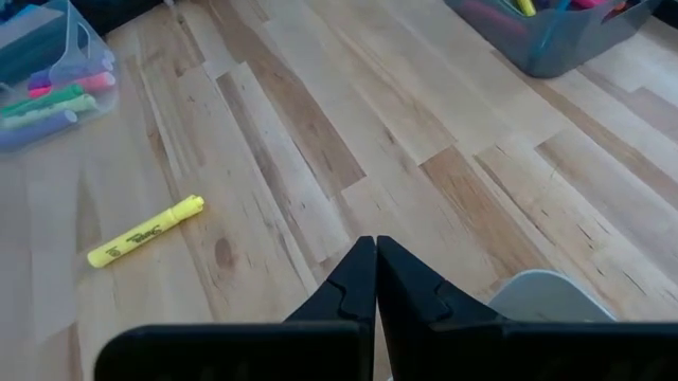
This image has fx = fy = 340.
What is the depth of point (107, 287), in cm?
33.3
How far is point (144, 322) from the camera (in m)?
0.309
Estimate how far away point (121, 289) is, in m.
0.328
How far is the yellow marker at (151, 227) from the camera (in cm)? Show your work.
Actual size ≈ 12.4 cm
Opposite edges: (90, 262), (202, 200)
Size in the image = √((202 − 90)² + (262 − 200)²) = 128 px
Depth = focal length × actual size / size in the image = 340 × 12.4 / 128 = 32.9 cm
